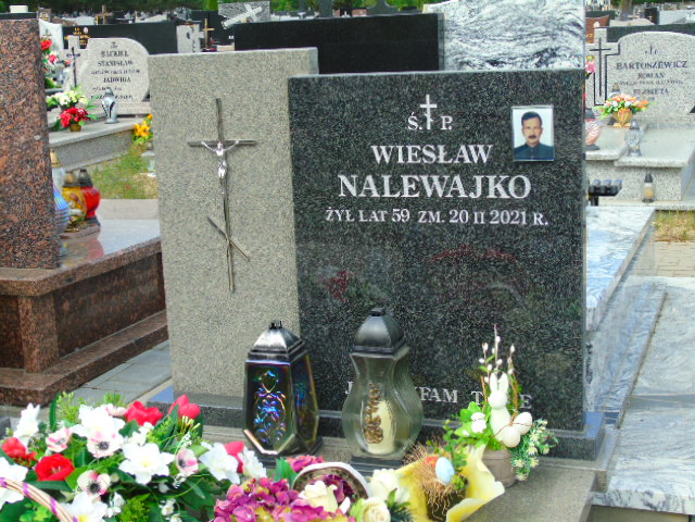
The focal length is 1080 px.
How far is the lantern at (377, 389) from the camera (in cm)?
232.3
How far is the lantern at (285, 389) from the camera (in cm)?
240.7
